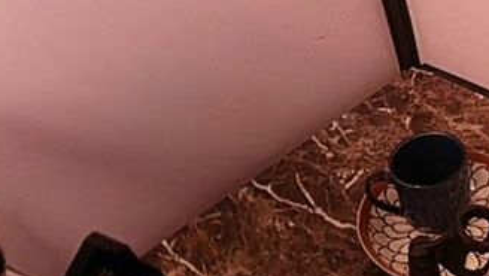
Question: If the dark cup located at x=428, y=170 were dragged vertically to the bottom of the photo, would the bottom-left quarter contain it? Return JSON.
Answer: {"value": "no"}

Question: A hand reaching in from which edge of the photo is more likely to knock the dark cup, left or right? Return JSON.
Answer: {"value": "right"}

